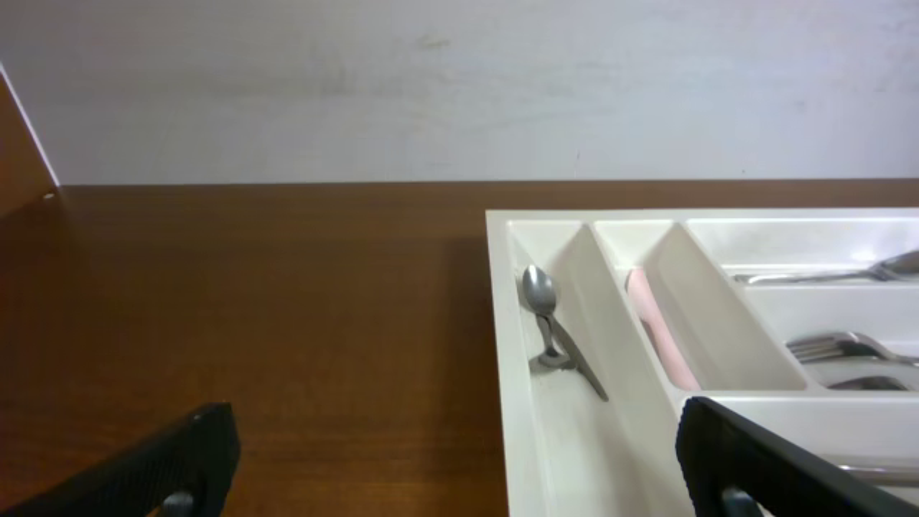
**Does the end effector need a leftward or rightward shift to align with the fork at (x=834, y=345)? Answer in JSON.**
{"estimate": "right"}

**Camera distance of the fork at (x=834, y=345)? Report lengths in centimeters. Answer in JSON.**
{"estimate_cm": 32.7}

